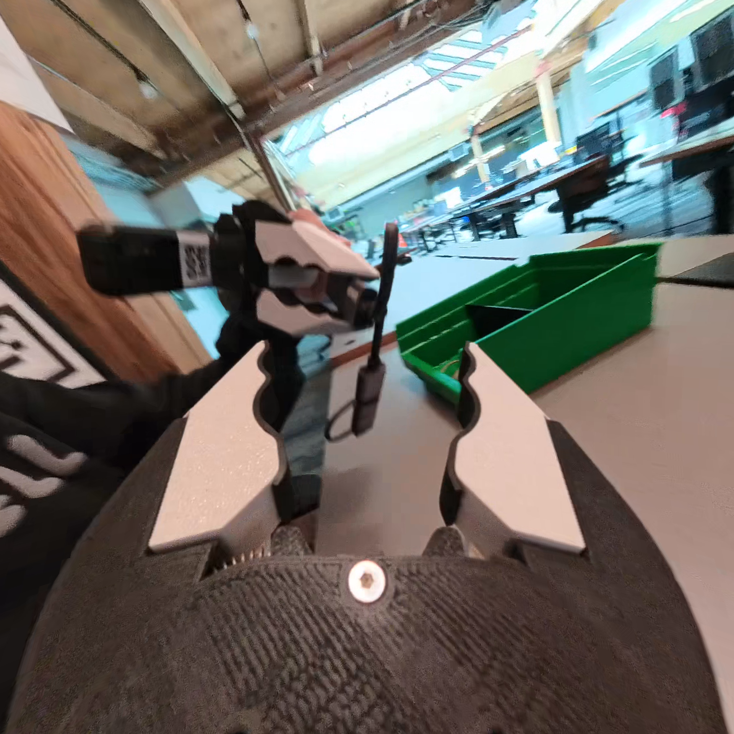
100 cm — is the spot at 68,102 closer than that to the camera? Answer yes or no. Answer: no
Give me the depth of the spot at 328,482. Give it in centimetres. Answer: roughly 39.5 cm
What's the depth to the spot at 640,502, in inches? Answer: roughly 8.8 in
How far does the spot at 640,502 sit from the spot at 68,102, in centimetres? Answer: roughly 474.6 cm
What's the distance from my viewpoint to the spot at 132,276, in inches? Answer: roughly 7.8 in
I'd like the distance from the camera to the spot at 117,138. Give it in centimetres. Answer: roughly 381.1 cm
